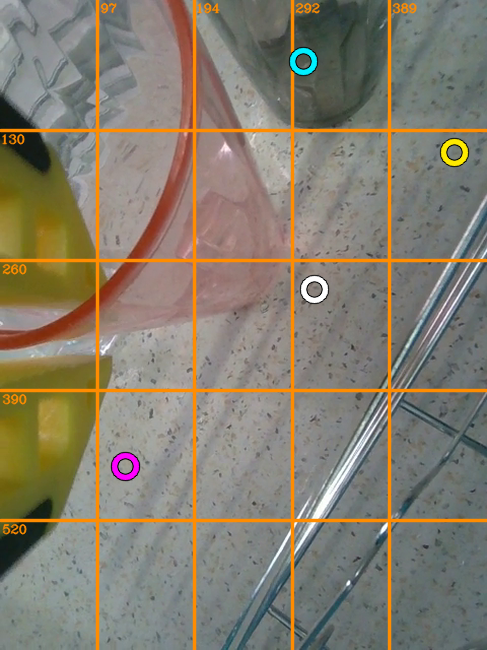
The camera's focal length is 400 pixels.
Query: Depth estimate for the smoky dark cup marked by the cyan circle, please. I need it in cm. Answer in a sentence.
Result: It's 13.6 cm away.
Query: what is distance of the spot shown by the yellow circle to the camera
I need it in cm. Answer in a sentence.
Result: The camera is 17.5 cm from the spot shown by the yellow circle.
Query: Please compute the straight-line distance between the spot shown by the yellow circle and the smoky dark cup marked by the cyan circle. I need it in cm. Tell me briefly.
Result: About 8.4 cm.
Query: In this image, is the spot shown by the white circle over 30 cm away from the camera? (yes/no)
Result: no
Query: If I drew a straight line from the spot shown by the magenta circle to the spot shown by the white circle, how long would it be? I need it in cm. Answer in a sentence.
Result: It comes to 14.3 cm.
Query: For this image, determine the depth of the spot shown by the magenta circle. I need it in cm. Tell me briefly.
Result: 22.3 cm, roughly.
